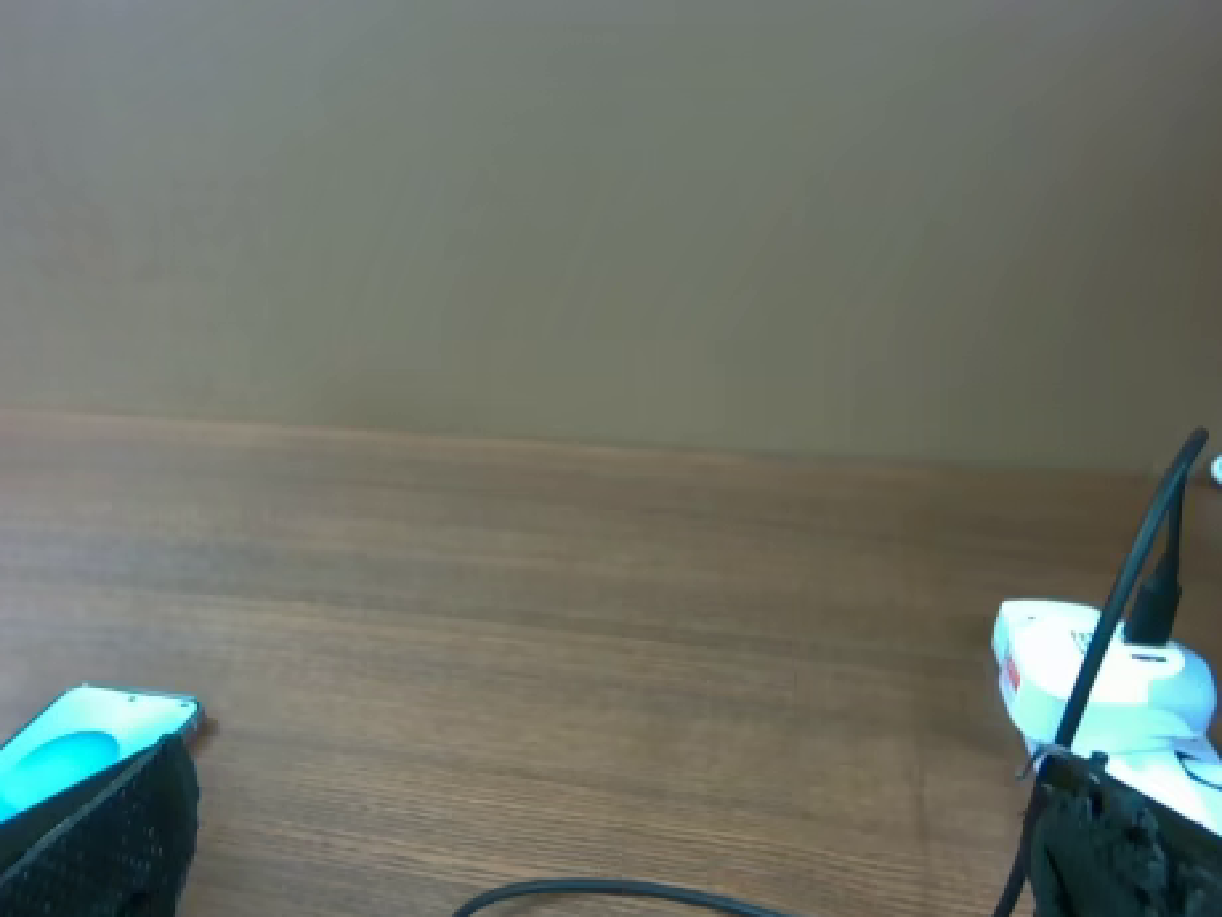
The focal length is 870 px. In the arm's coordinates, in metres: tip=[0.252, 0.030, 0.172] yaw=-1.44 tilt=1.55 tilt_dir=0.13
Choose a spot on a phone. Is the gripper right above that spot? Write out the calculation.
Phone: pixel (99, 726)
Going straight down, the gripper lands: below the picture
Gap right in the picture ~ -0.216 m
Gap up in the picture ~ 0.205 m
Picture right, in the arm's axes = (cos(yaw), sin(yaw)) = (cos(-1.44), sin(-1.44)) = (0.130, -0.991)
Picture up, in the arm's axes = (-sin(yaw), cos(yaw)) = (0.991, 0.130)
Move = gap right * picture right + gap up * picture up = -0.216 * (0.130, -0.991) + 0.205 * (0.991, 0.130) = (0.175, 0.241) m
Goal = tip + move = (0.252, 0.030) + (0.175, 0.241) = (0.427, 0.271) m
Distance to move = sqrt(0.175**2 + 0.241**2) = 0.298 m
Lined up (within 0.02 m)? 0.298 >= 0.02, so no
